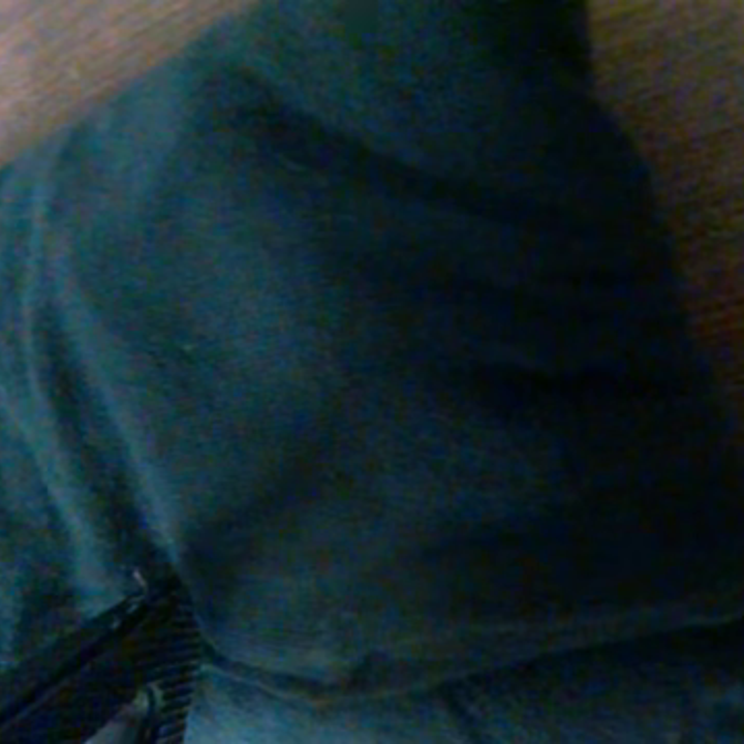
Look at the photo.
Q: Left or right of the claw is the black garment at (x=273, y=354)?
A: left
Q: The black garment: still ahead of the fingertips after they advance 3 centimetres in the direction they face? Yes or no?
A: no
